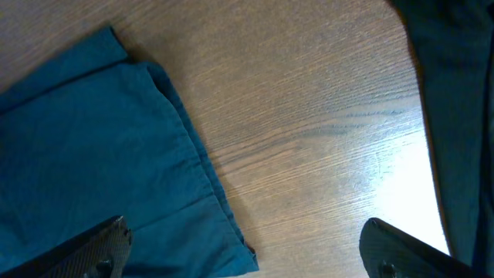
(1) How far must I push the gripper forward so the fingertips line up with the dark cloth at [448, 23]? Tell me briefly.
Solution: Looks like 5.7 inches.
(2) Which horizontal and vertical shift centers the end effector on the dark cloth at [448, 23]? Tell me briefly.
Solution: Move the gripper 6.3 inches right and 2.8 inches up.
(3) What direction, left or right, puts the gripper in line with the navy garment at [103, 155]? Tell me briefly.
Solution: Should be left.
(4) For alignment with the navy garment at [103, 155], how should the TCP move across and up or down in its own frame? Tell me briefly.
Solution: You'd move 6.5 inches left and 2.7 inches down.
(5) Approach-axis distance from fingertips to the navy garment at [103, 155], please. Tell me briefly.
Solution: I'd say 7.2 inches.
